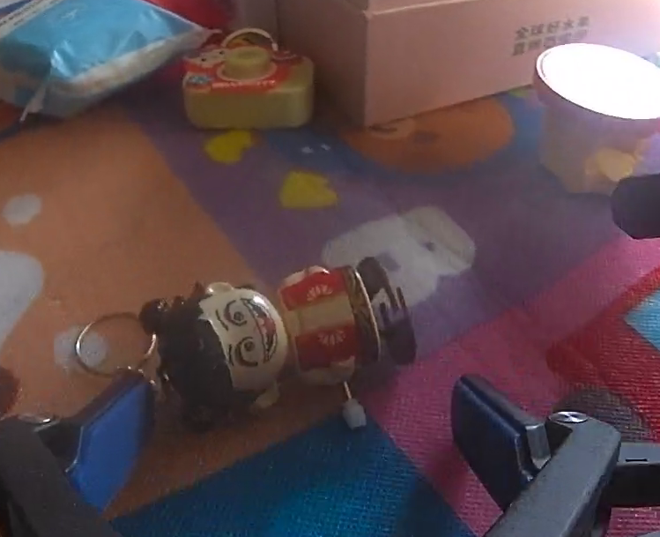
- Compared to the spot at (391,464), how much farther from the lens is the spot at (491,73)? I need it in m. No need to be exact. Return JSON.
- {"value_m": 0.12}
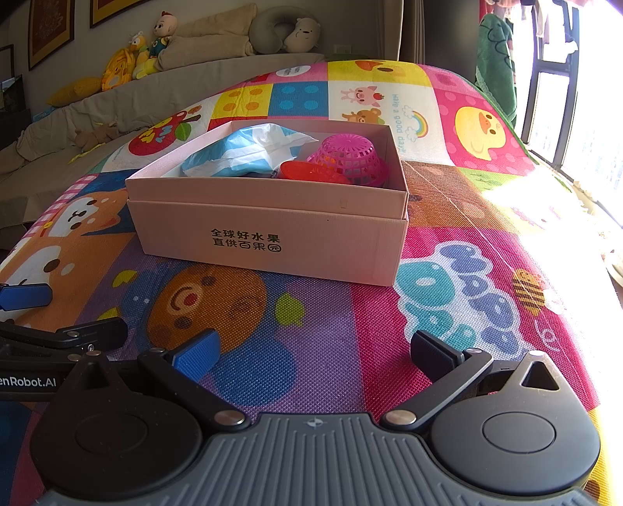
- Compared to the spot at (414,292), how much farther from the lens is the spot at (406,56)? I need it in m. No need to be exact. Return JSON.
- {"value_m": 0.46}
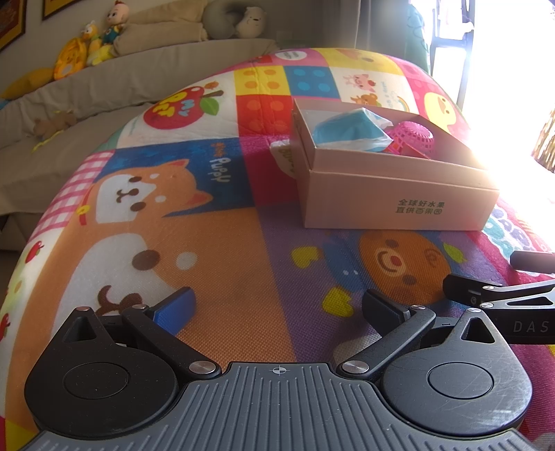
- Compared to the spot at (239,380), how much farther from the lens is the spot at (282,246)? I need it in m. No need to be exact. Return JSON.
- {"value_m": 0.14}
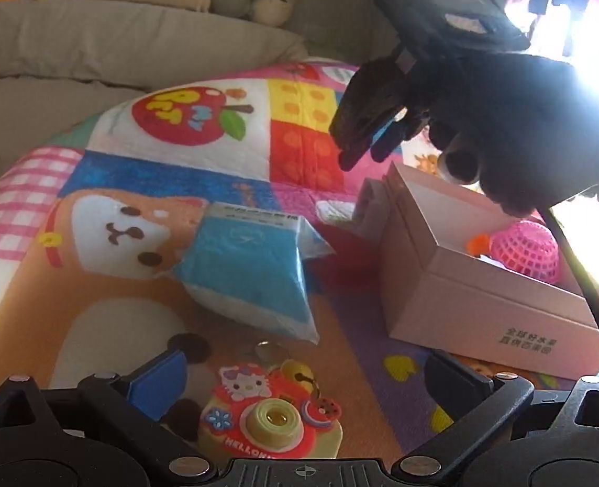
- Compared to the spot at (480,342), how much farther from the lens is the spot at (278,162)? I need it in m. No need to be exact. Return JSON.
- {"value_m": 0.21}
